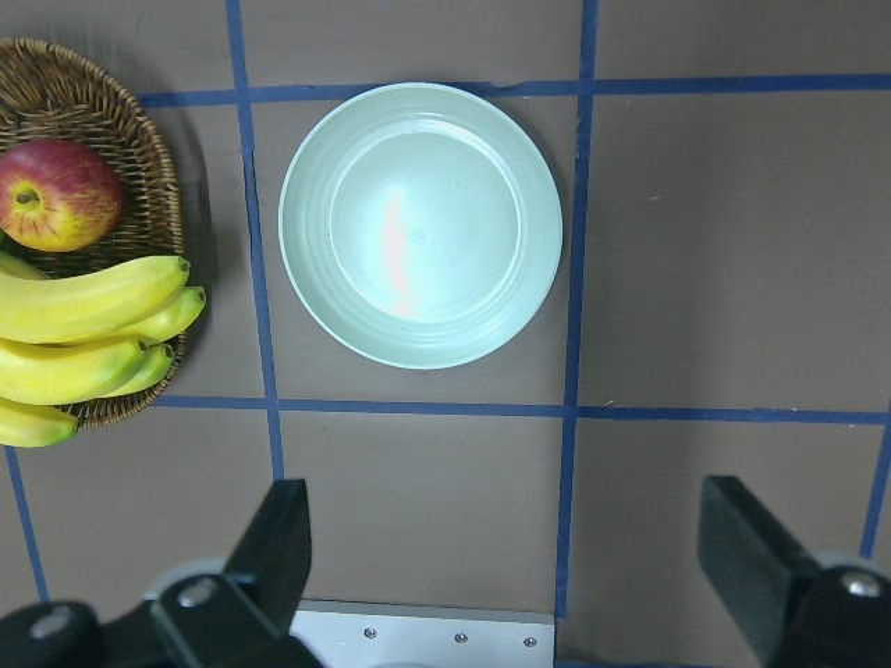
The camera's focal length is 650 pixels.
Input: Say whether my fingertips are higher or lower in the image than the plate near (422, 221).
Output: Lower
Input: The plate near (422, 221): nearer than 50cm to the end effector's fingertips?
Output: Yes
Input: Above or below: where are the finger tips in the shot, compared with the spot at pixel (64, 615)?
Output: Above
